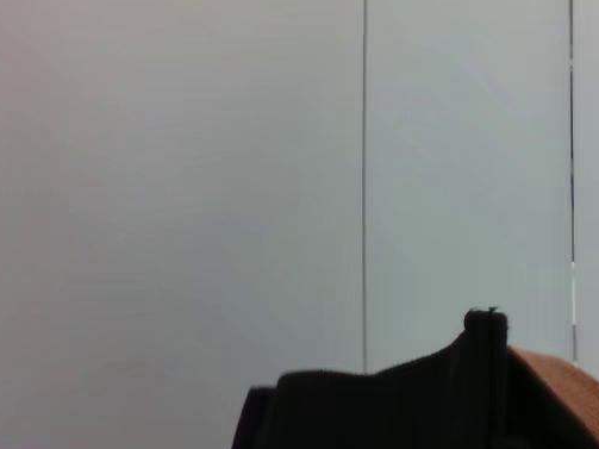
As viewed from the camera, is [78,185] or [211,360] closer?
[78,185]

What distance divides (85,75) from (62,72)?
0.046 ft

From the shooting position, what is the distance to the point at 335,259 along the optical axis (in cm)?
58.5

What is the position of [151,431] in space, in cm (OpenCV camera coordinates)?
(-9.1, 12.9, 44.7)

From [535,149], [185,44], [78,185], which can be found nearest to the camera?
[78,185]

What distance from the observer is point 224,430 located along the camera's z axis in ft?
1.605

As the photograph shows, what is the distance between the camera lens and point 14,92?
1.302 feet

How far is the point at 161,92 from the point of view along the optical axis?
1.529 feet

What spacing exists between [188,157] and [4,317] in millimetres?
157

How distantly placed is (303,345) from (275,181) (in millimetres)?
127

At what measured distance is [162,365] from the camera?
45.5 centimetres

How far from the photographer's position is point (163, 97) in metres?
0.468

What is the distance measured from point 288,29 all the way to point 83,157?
8.22 inches

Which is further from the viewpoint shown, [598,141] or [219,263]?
[598,141]

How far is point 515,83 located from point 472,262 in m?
0.226

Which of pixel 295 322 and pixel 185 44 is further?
pixel 295 322

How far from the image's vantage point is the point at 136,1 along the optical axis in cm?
45.7

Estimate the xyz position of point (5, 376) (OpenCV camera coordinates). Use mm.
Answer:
(-156, 81, 383)

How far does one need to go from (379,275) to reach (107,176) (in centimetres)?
27.6

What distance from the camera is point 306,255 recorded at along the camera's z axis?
55.9 cm

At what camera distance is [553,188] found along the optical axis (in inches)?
35.04

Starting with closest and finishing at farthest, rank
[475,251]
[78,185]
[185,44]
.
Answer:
1. [78,185]
2. [185,44]
3. [475,251]

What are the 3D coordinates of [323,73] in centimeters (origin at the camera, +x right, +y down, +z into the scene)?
(1.9, -12.1, 58.6)
